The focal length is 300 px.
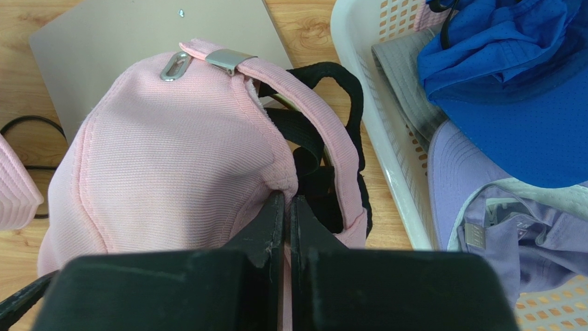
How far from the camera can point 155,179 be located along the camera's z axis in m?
0.112

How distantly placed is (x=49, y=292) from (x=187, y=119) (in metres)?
0.102

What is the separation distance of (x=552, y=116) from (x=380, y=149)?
0.507 ft

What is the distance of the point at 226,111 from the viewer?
13.0cm

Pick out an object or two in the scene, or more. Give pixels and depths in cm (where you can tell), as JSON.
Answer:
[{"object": "white mesh basket", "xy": [367, 103]}, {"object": "flat grey board", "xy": [122, 32], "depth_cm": 37.4}, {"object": "light pink baseball cap", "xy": [164, 159], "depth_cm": 11.4}, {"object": "black cap", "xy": [299, 130], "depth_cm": 14.5}]

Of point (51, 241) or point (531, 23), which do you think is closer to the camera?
point (51, 241)

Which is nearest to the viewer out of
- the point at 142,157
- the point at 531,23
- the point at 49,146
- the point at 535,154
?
the point at 142,157

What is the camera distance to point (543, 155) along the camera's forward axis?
257 mm

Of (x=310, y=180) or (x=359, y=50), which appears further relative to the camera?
(x=359, y=50)

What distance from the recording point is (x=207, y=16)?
13.95 inches

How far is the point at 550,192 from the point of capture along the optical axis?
27.4 centimetres

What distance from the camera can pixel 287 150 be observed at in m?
0.130

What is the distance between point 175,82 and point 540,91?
29.5 centimetres

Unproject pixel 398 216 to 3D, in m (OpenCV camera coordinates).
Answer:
(0.120, 0.058, 0.346)

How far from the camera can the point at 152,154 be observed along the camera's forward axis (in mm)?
116

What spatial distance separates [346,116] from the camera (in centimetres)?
34.5

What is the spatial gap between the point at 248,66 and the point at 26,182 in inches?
11.31

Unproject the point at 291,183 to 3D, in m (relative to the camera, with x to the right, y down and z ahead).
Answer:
(-0.001, 0.008, 0.131)
